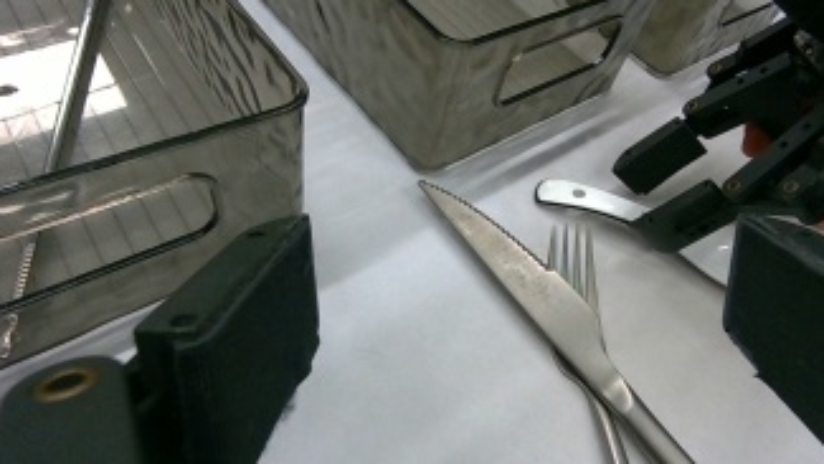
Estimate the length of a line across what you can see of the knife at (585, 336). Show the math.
Real span ≈ 1.7 cm
Opposite edges: (564, 355), (597, 327)
Span in the image = sqrt((597 - 564)^2 + (355 - 327)^2) = 43 px
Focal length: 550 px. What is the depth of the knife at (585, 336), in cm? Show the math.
Distance = focal length * real span / span in the image = 550 * 1.7 / 43 = 21.7 cm
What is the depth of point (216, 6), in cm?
20.5
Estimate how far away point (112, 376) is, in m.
0.061
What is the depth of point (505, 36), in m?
0.218
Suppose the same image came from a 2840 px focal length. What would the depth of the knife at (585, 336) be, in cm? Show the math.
Distance = focal length * real span / span in the image = 2840 * 1.7 / 43 = 112.3 cm
